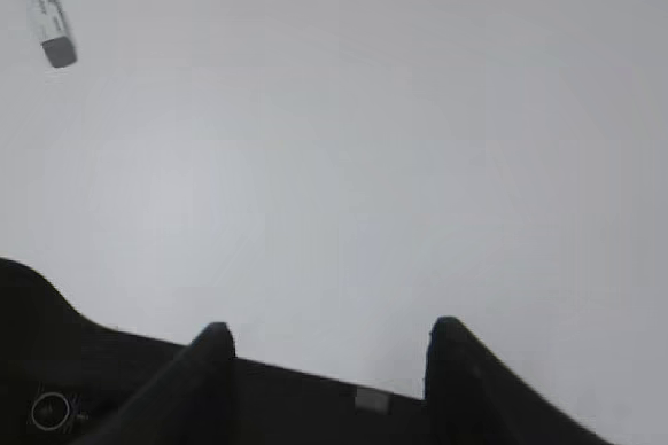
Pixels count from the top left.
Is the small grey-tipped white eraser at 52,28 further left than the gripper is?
Yes

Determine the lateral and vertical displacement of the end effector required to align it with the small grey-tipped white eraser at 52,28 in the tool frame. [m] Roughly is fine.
Move the gripper 0.16 metres left and 0.05 metres up.

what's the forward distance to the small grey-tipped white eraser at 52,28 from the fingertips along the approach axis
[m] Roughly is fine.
Close to 0.25 metres.

